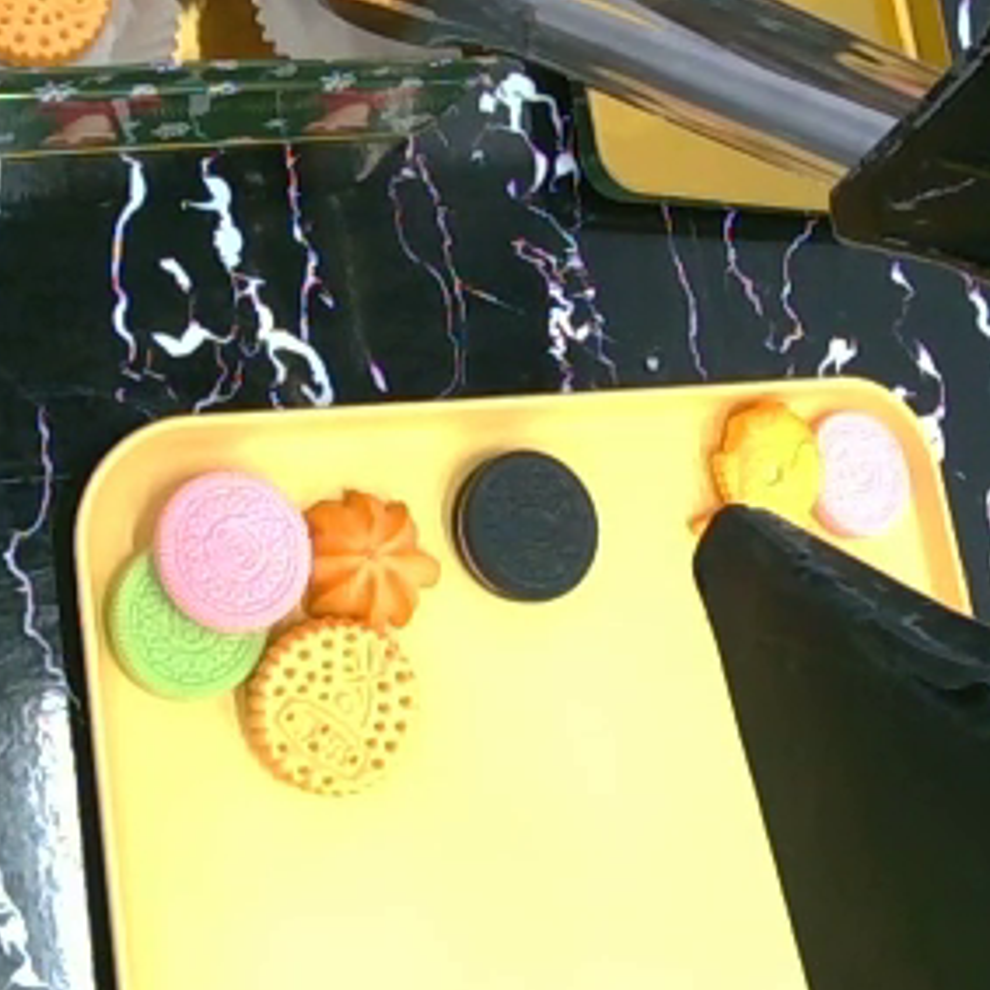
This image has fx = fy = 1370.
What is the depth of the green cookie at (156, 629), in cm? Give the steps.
True size ≈ 4.2 cm
Edge pixels: (112, 599), (240, 685)
Size in pixels = √((240 - 112)² + (685 - 599)²) = 154 px
Depth = focal length · true size / size in pixels = 1370 · 4.2 / 154 = 37.4 cm
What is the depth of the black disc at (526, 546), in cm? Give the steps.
True size ≈ 4.4 cm
Edge pixels: (526, 453), (526, 599)
Size in pixels = 599 - 453 = 146 px
Depth = focal length · true size / size in pixels = 1370 · 4.4 / 146 = 41.3 cm
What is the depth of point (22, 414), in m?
0.376
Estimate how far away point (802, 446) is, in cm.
45.2
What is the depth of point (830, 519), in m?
0.462
